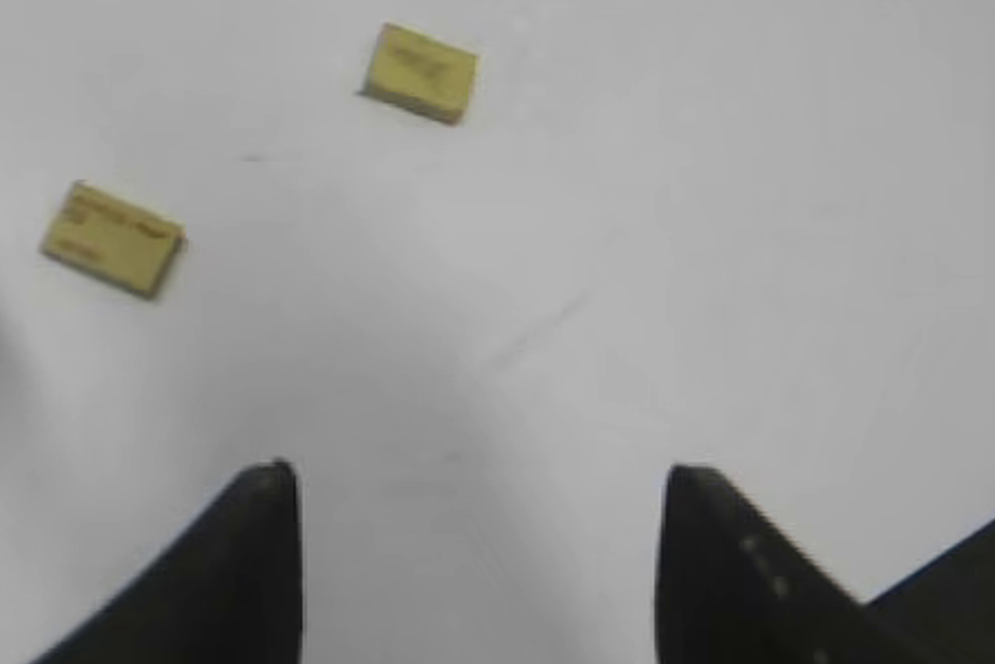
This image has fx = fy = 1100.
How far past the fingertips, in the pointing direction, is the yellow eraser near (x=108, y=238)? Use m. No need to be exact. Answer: 0.18 meters
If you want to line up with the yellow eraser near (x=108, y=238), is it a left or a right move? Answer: left
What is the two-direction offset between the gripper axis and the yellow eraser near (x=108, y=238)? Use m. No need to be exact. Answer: left 0.10 meters and down 0.03 meters
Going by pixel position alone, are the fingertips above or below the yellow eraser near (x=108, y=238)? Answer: below
